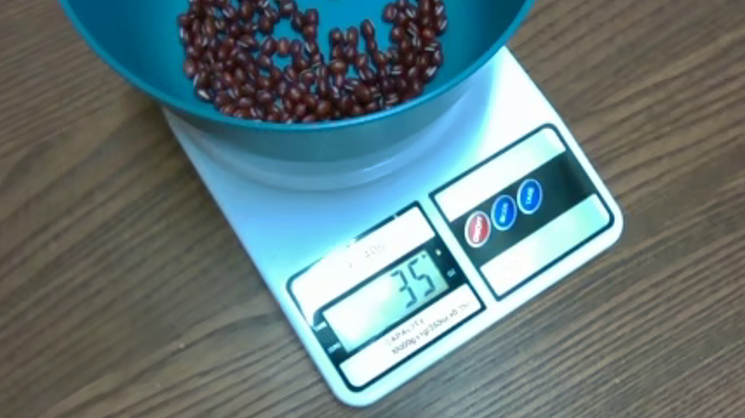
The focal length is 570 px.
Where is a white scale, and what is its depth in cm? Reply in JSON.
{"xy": [401, 256], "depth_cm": 24.3}
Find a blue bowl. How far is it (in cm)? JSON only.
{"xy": [122, 2], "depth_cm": 20.7}
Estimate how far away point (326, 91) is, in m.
0.23
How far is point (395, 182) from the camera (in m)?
0.25
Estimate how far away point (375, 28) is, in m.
0.24
